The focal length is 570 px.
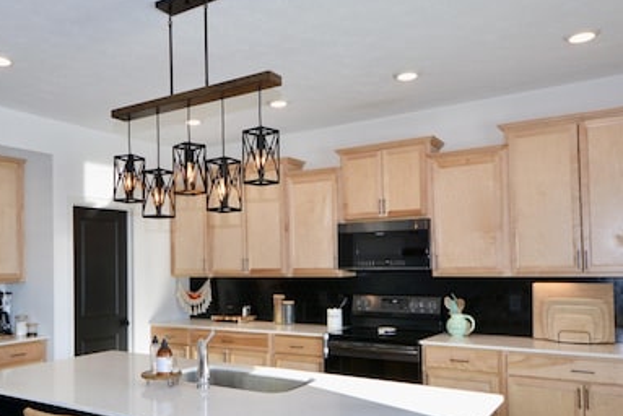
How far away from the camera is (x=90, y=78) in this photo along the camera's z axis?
3518mm

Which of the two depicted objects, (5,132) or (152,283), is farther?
(152,283)

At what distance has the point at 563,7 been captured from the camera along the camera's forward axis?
2.90m

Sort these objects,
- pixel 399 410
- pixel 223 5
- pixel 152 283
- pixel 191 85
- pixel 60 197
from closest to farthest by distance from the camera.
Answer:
pixel 399 410 < pixel 223 5 < pixel 191 85 < pixel 60 197 < pixel 152 283

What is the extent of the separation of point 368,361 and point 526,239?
4.51 ft

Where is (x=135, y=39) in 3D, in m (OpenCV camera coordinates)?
(-0.93, -0.88, 2.97)

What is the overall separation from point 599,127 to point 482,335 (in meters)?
1.60

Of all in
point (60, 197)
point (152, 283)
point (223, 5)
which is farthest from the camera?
point (152, 283)

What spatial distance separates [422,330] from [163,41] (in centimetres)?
291

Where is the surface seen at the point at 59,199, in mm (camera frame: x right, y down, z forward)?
(-2082, -75, 4494)

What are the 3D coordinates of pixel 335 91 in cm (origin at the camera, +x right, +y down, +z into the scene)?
(16, -80, 408)

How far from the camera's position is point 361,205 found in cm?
457

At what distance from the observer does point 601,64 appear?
3771 millimetres

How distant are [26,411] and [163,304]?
360 centimetres

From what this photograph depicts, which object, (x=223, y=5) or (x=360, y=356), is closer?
(x=223, y=5)

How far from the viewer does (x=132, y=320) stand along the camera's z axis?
5192 mm

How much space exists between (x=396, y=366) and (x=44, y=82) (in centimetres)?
306

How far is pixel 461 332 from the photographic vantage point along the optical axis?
421 cm

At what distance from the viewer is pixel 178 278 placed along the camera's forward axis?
5.78 metres

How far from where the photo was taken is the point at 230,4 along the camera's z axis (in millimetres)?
2651

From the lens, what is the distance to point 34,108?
4113 mm

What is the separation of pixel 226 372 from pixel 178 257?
2.78m

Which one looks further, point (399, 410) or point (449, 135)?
point (449, 135)
